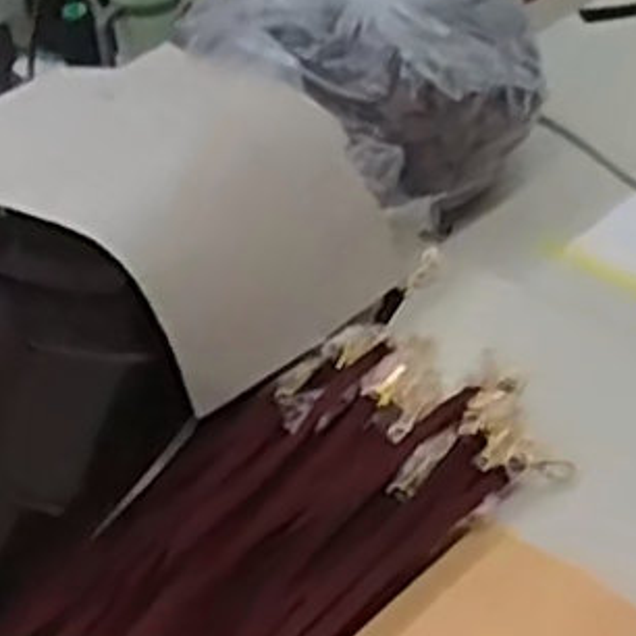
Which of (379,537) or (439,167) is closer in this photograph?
(379,537)

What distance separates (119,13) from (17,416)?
0.71 metres

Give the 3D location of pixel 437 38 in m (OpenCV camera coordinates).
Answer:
(0.126, -0.288, 1.365)

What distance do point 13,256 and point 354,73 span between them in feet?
1.25

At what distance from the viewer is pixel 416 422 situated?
1.09 meters

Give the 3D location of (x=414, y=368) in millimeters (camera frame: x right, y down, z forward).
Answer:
(86, 46, 1143)

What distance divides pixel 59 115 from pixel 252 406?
32.6 cm

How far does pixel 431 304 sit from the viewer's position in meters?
1.24

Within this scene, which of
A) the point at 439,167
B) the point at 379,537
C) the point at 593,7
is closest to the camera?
the point at 379,537

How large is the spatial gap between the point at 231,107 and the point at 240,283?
0.16 m

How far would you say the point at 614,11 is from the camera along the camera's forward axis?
69.56 inches

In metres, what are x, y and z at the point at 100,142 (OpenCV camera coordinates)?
(-0.193, -0.156, 1.218)

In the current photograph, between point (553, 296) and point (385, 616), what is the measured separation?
43.3 centimetres

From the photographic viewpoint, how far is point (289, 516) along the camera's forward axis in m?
1.00

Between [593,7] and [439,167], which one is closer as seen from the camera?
[439,167]

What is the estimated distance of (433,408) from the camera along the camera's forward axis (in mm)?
1102

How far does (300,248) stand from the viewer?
4.089 ft

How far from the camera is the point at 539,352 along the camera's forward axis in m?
1.19

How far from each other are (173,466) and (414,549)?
0.22 metres

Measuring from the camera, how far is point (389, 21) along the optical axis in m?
1.37

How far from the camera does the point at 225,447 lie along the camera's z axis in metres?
1.10

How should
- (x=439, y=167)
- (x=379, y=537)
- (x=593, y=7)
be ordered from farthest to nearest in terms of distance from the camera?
(x=593, y=7)
(x=439, y=167)
(x=379, y=537)
